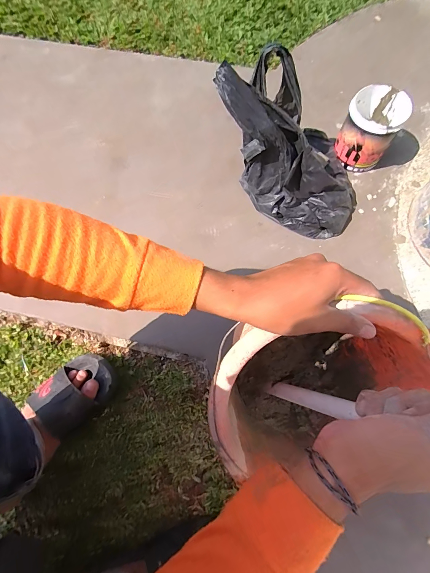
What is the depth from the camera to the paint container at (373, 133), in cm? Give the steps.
Edge pixels: (402, 90), (345, 169)
Actual size parallel to the image plane ≈ 20.6 cm
Size in the image = √((402 - 345)² + (169 - 90)²) = 97 px
Focal length ≈ 290 px
Depth = focal length · actual size / size in the image = 290 · 20.6 / 97 = 61.6 cm
